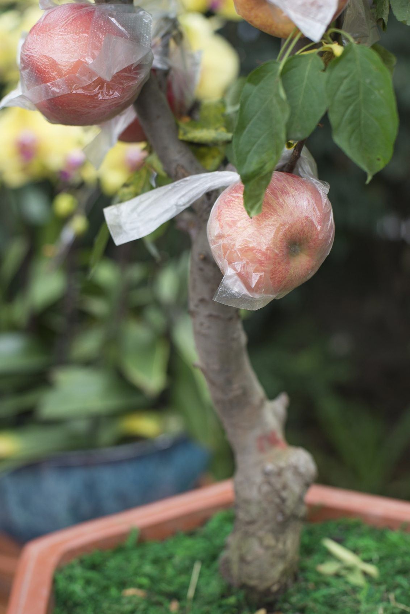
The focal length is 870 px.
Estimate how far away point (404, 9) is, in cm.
56.1
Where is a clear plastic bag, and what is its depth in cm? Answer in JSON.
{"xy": [243, 237], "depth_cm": 56.9}
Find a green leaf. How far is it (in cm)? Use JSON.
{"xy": [259, 132], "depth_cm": 52.1}
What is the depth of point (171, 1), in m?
0.742
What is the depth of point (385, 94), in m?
0.508
